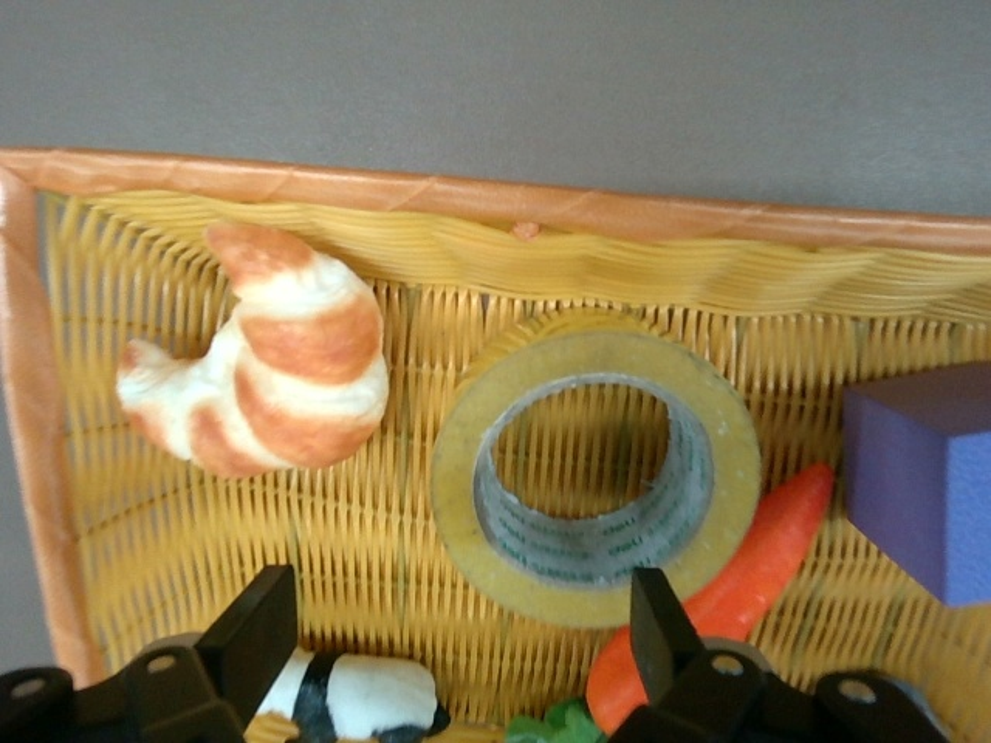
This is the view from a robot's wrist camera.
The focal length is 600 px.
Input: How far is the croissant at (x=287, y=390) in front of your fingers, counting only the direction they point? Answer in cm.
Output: Projected onto the approach axis, the distance from the fingertips to the croissant at (x=287, y=390) comes to 3.8 cm.
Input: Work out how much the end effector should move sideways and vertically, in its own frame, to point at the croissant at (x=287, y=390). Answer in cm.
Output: The sideways and vertical offset from the gripper's axis to the croissant at (x=287, y=390) is 6.0 cm left and 5.5 cm up.
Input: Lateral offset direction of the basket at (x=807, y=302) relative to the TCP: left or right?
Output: Relative to the gripper, the basket at (x=807, y=302) is on the right.
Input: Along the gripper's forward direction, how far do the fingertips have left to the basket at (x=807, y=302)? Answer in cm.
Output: Looking down the gripper's axis, the fingertips are behind the basket at (x=807, y=302) by 6.6 cm.
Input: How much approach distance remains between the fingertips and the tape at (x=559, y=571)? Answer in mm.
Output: In the pointing direction, the distance still to close between the jaws and the tape at (x=559, y=571) is 60 mm.
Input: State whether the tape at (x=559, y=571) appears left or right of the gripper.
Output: The lateral correction needed for the tape at (x=559, y=571) is to the right.
